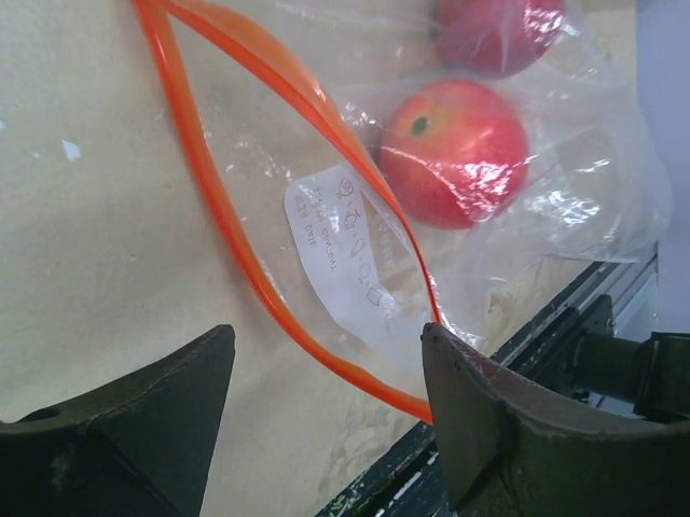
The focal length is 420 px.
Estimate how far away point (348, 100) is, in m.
0.236
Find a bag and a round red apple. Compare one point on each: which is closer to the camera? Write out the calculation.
Bag: pixel (356, 261), depth ≈ 25.2 cm
Round red apple: pixel (454, 151), depth ≈ 20.8 cm
Comparison: 20.8 < 25.2
Answer: round red apple
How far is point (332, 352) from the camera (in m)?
0.247
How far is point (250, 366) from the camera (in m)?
0.213
